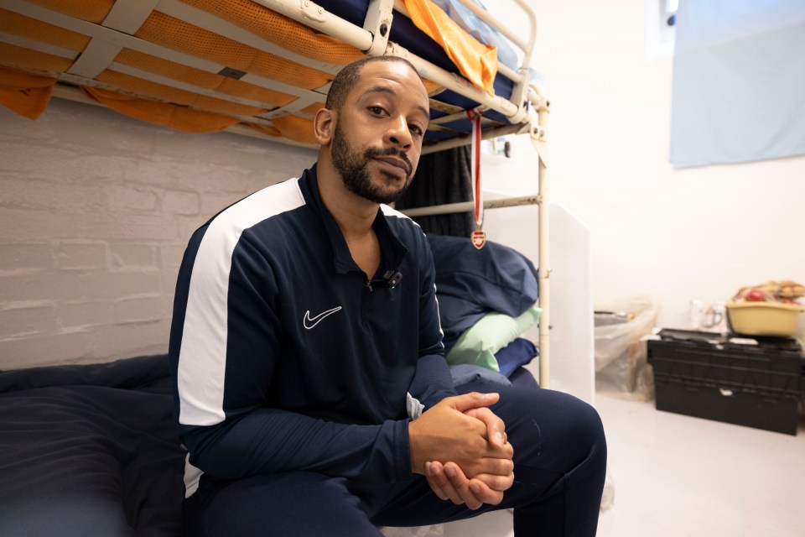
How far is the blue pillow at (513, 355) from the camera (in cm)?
159.7
